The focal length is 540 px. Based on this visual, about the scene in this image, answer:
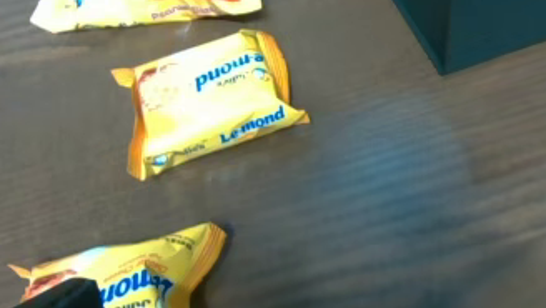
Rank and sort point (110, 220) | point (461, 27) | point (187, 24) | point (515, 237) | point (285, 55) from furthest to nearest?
1. point (187, 24)
2. point (285, 55)
3. point (110, 220)
4. point (461, 27)
5. point (515, 237)

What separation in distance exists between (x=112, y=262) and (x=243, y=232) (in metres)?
0.05

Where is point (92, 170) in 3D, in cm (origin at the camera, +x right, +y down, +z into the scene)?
(-8.1, 0.7, 26.1)

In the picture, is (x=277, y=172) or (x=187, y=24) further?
(x=187, y=24)

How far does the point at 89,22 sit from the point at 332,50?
133mm

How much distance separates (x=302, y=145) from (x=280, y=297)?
0.226 ft

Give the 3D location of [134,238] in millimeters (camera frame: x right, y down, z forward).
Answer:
(-56, 35, 237)

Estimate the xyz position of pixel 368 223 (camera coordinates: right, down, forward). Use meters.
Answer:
(0.040, 0.028, 0.220)

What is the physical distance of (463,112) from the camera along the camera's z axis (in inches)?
9.39

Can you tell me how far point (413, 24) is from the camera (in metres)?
0.27

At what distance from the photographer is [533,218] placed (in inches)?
8.10

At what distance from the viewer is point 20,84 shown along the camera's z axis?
30.2cm

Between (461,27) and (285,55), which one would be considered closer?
(461,27)

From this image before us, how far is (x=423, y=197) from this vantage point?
0.723 feet

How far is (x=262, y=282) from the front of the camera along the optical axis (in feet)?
0.71

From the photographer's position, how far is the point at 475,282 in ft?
0.65

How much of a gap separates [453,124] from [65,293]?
0.19m

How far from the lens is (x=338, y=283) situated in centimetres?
20.9

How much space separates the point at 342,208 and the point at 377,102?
57 mm

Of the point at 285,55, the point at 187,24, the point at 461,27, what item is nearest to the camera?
the point at 461,27

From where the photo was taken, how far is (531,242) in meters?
0.20

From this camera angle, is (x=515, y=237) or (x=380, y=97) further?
(x=380, y=97)

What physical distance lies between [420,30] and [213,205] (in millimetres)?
129
